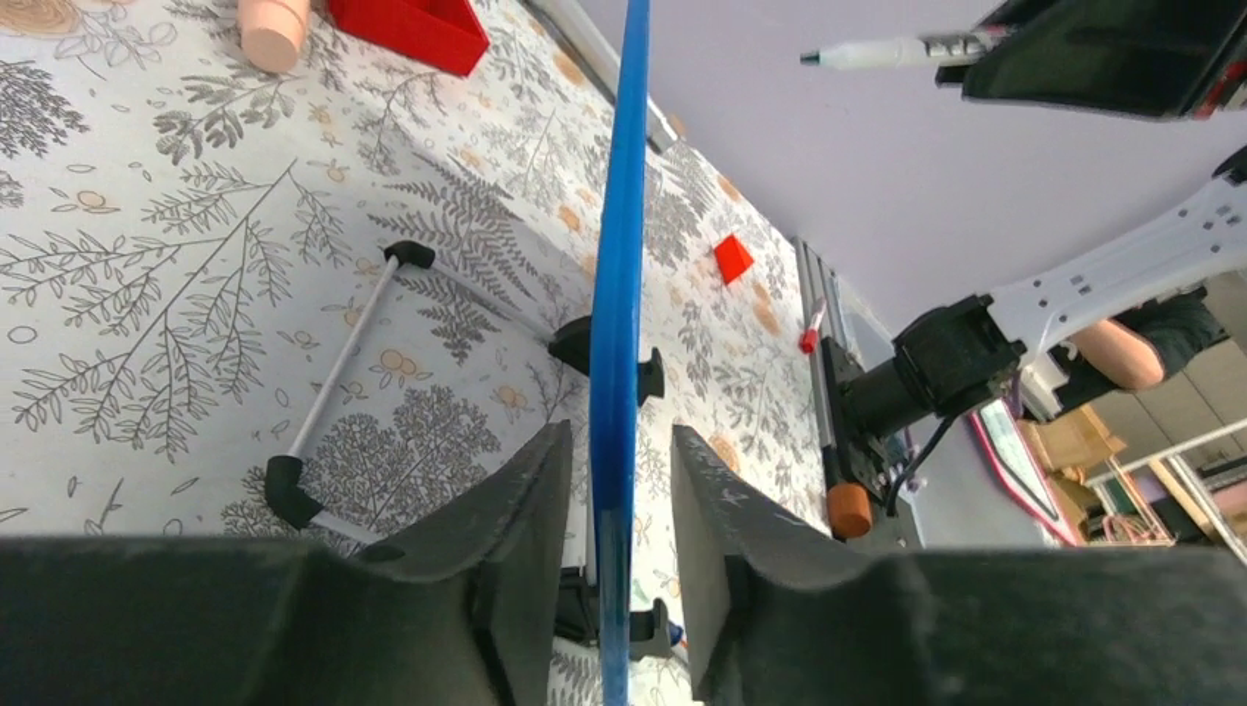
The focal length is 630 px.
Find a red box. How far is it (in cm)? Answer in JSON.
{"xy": [430, 30], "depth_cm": 41.0}
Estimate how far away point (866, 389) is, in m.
0.580
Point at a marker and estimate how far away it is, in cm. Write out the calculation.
Pixel: (959, 47)
Edges: (807, 64), (997, 44)
Span in pixels = √((997 − 807)² + (64 − 44)²) = 191 px
Actual span ≈ 7.0 cm
Depth = focal length × actual span ÷ span in pixels = 630 × 7.0 ÷ 191 = 23.1 cm
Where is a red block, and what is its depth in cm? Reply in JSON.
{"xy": [734, 258], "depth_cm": 59.1}
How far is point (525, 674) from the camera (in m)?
0.082
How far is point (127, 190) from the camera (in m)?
0.234
